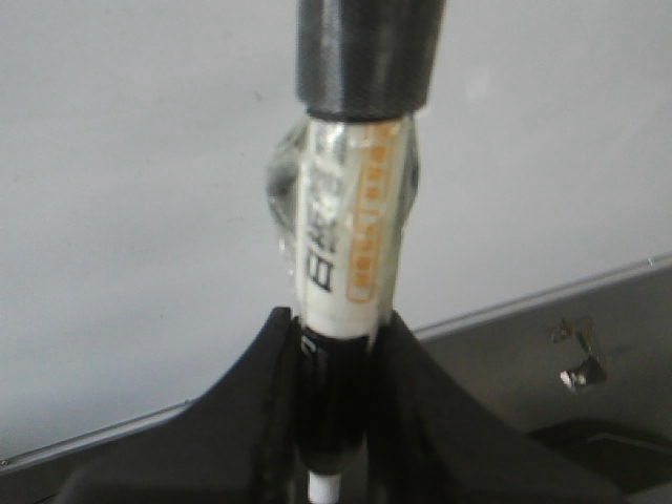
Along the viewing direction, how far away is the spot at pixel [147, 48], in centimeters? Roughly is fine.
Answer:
19
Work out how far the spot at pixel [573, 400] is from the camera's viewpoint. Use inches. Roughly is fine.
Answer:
40
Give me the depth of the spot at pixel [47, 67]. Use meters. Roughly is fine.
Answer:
0.19
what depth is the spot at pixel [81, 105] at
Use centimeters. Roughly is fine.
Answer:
20
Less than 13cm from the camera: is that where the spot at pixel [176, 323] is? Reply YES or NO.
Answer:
NO
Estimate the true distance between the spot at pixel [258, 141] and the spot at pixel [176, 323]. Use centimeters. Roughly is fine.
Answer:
13
